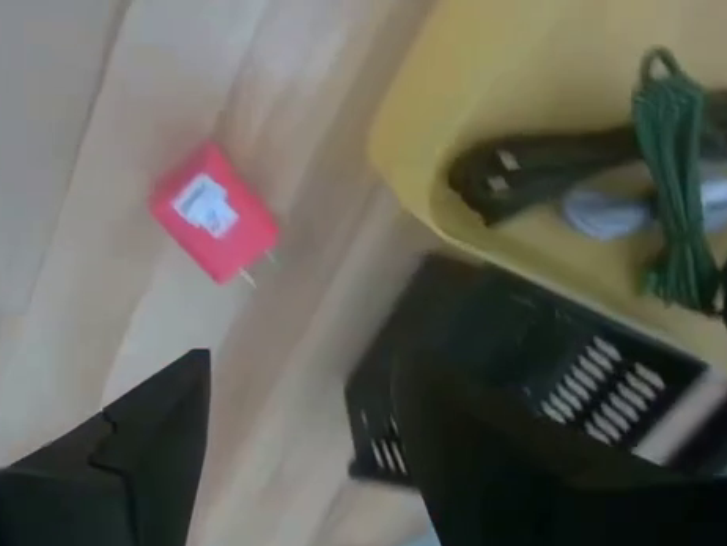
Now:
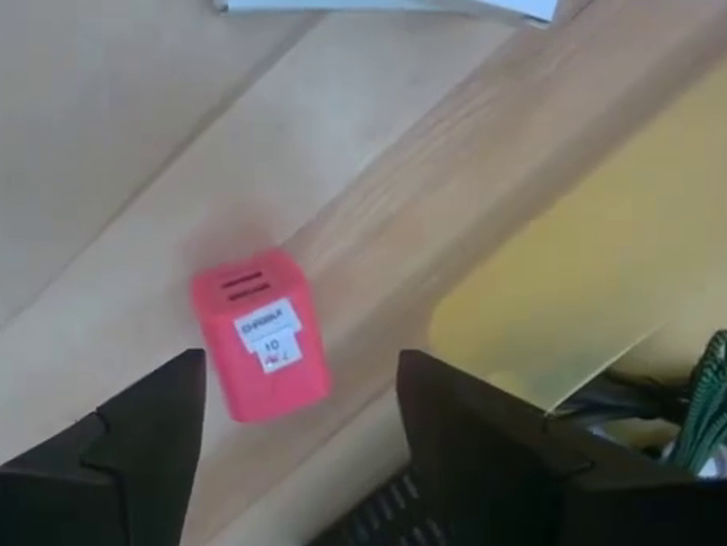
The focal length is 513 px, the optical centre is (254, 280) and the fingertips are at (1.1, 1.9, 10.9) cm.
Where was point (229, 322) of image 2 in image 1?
[170, 207]
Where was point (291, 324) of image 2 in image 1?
[218, 193]
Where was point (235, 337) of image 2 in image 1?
[179, 218]
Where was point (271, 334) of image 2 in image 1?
[206, 206]
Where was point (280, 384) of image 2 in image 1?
[233, 244]
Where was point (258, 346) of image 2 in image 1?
[201, 219]
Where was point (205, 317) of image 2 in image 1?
[154, 209]
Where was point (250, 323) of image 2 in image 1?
[185, 202]
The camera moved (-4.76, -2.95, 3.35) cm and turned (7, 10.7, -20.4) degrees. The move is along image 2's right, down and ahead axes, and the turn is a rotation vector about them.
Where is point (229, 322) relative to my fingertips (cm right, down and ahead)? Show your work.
In image 1: (170, 207)
Lens distortion: small
With the camera's turn undone = (170, 207) rotated by (-7, -10.7, 20.4) degrees = (92, 225)
Parallax in x = 92 − 229 = -137 px
Pixels from centre = 92 − 254 = -162 px
Depth = (focal length × move right − pixels from centre × move ahead) ÷ parallax = (513 × (-4.76) − (-162) × 3.35) ÷ (-137) = (-2441.88 − (-542.7)) ÷ (-137) = -1899.18 ÷ (-137) = 13.9 cm
Right of the camera = (x − centre x) × depth ÷ focal length = (229 − 254) × 13.9 ÷ 513 = -0.7 cm
Down from the camera = (y − centre y) × depth ÷ focal length = (322 − 280) × 13.9 ÷ 513 = 1.1 cm
Offset = (right, down, depth) − fingertips = (-0.7, 1.1, 13.9) − (1.1, 1.9, 10.9) = (-1.8, -0.8, 3.0) cm
Between the fingers? no
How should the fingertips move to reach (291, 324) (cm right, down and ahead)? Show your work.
In image 1: (218, 193)
Lens distortion: small
With the camera's turn undone = (218, 193) rotated by (-7, -10.7, 20.4) degrees = (145, 230)
Parallax in x = 145 − 291 = -146 px
Pixels from centre = 145 − 254 = -109 px
Depth = (focal length × move right − pixels from centre × move ahead) ÷ parallax = (513 × (-4.76) − (-109) × 3.35) ÷ (-146) = (-2441.88 − (-365.15)) ÷ (-146) = -2076.73 ÷ (-146) = 14.2 cm
Right of the camera = (x − centre x) × depth ÷ focal length = (291 − 254) × 14.2 ÷ 513 = 1.0 cm
Down from the camera = (y − centre y) × depth ÷ focal length = (324 − 280) × 14.2 ÷ 513 = 1.2 cm
Offset = (right, down, depth) − fingertips = (1.0, 1.2, 14.2) − (1.1, 1.9, 10.9) = (-0.1, -0.7, 3.3) cm
Between the fingers? no
